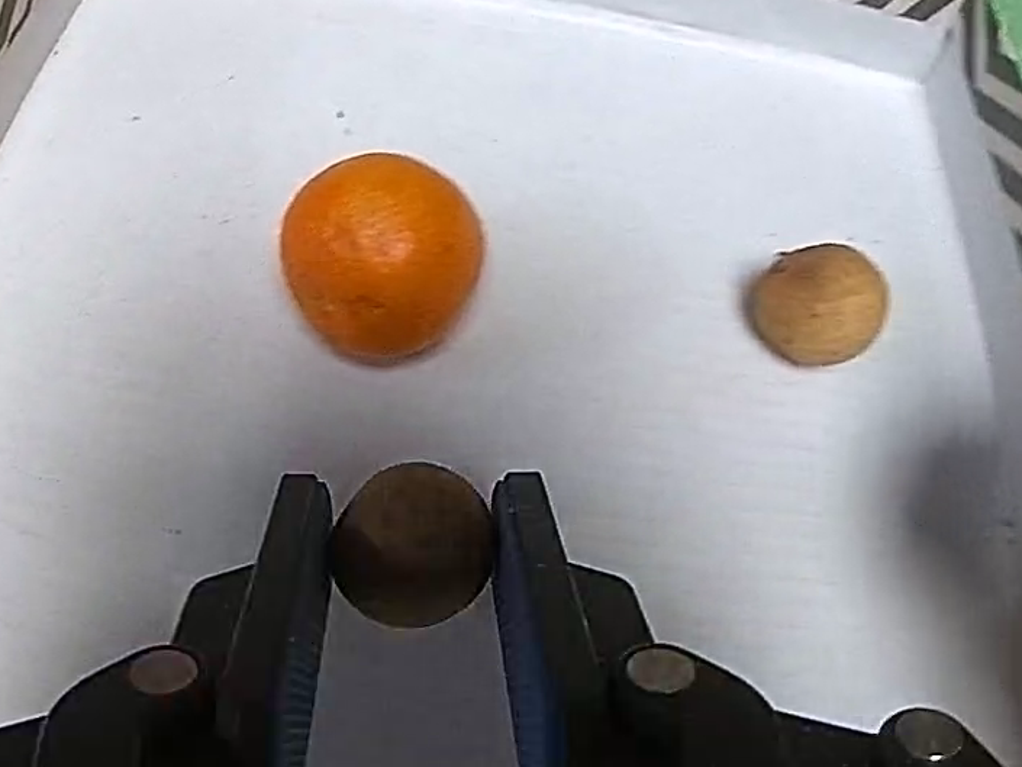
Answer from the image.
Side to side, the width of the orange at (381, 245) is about 3cm.
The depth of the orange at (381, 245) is 14cm.
